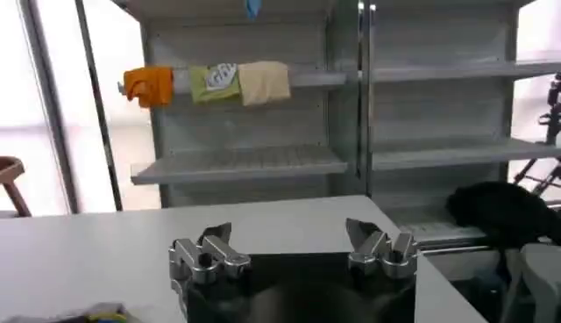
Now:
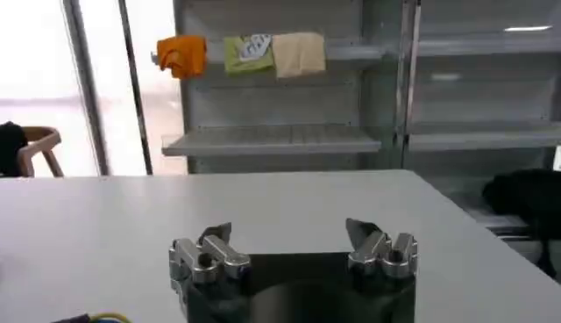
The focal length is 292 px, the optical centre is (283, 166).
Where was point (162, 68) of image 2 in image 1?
[129, 99]
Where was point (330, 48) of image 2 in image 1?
[295, 76]
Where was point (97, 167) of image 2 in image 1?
[65, 196]
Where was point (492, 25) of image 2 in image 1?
[443, 52]
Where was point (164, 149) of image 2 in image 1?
[133, 178]
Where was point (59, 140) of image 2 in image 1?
[22, 171]
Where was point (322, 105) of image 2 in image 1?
[291, 128]
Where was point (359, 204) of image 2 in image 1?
[316, 234]
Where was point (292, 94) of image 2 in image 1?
[262, 118]
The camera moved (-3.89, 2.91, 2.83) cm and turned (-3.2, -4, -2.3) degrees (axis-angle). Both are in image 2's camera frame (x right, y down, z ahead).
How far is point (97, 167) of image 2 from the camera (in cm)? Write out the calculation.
Same point in image 1: (65, 196)
Lens distortion: small
Corrected for the turn = (65, 196) rotated by (3.2, 4, 2.3) degrees = (95, 171)
Disparity in y = 171 - 167 = 4 px, too small to triangulate
Depth by eye ≈ 191.9 cm
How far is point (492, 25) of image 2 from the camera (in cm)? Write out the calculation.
Same point in image 1: (443, 52)
Lens distortion: small
Corrected for the turn = (443, 52) rotated by (3.2, 4, 2.3) degrees = (480, 35)
Disparity in x = 480 - 492 = -12 px
Pixels from centre = 480 - 283 = 197 px
Depth = (focal length · move right - pixels from centre · move ahead) / disparity = (292 · (-3.89) - 197 · 2.83) / (-12) = (-1135.88 - 557.51) / (-12) = -1693.39 / (-12) = 141.1 cm
